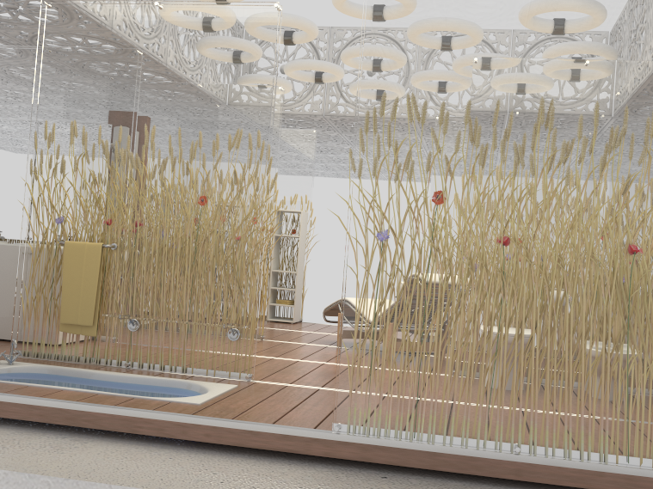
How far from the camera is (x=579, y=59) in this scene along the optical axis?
363 cm

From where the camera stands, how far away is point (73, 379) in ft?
16.6

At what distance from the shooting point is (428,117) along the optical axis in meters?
3.76

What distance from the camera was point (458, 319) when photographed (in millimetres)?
3698

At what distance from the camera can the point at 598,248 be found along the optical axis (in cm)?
358

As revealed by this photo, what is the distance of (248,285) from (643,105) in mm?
2772

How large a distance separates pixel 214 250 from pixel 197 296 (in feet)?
1.10

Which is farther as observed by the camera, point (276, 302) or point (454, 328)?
point (276, 302)

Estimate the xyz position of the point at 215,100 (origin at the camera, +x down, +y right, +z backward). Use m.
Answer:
(-1.00, -0.77, -5.30)

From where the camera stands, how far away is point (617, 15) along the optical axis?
3599 mm

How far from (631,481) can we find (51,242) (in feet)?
13.4

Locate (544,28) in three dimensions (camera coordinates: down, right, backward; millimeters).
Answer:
(-1046, 1054, -3664)

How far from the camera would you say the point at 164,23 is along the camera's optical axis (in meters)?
5.39

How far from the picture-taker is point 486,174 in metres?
3.69

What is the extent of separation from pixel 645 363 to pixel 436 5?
1993 millimetres

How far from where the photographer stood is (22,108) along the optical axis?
6.98 m

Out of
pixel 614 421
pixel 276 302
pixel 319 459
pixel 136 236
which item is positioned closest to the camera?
pixel 614 421

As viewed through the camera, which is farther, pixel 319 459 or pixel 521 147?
pixel 319 459

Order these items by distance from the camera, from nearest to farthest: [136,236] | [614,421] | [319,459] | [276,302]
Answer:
[614,421] → [319,459] → [136,236] → [276,302]

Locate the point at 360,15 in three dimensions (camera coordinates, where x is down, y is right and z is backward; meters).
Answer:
(-2.00, 0.29, -6.62)

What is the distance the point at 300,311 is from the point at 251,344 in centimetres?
505

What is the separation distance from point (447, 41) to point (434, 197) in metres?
0.78

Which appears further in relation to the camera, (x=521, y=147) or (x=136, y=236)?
(x=136, y=236)
